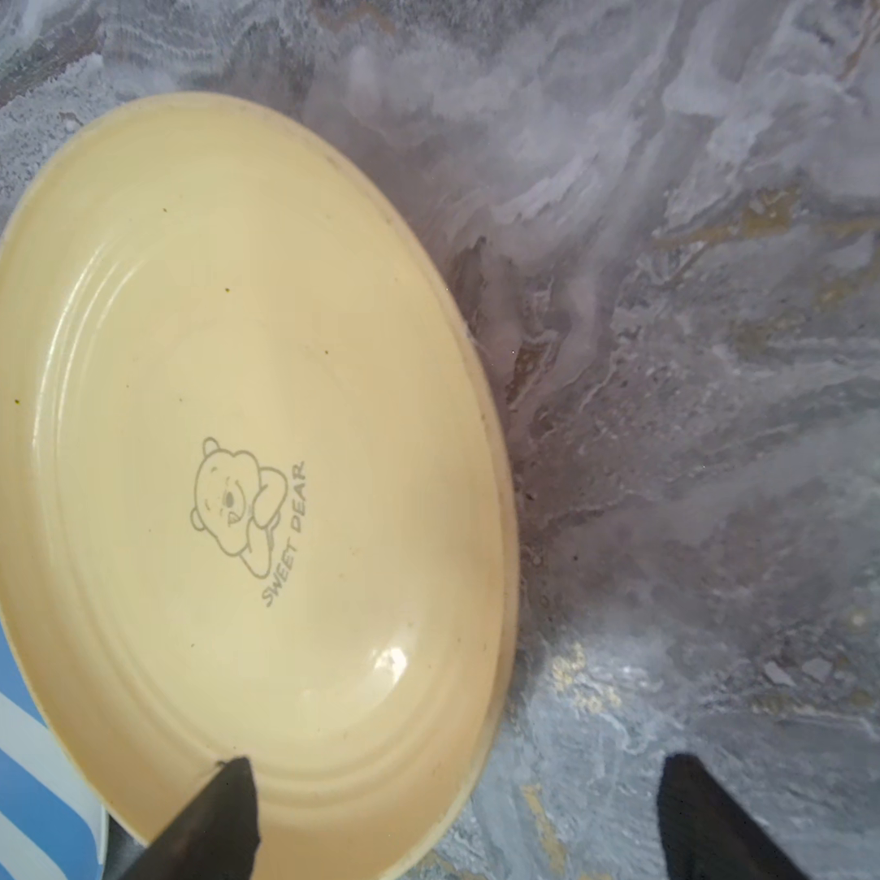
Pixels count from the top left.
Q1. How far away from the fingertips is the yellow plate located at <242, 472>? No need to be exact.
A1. 11 cm, roughly.

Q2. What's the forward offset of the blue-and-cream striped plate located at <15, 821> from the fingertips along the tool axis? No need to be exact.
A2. That'd be 10 cm.

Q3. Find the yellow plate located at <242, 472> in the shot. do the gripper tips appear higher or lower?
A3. The gripper tips are lower in the shot.

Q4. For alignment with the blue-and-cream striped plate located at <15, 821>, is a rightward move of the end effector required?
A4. No

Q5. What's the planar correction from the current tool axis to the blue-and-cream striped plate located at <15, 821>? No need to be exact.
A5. Shift 21 cm to the left and 17 cm down.

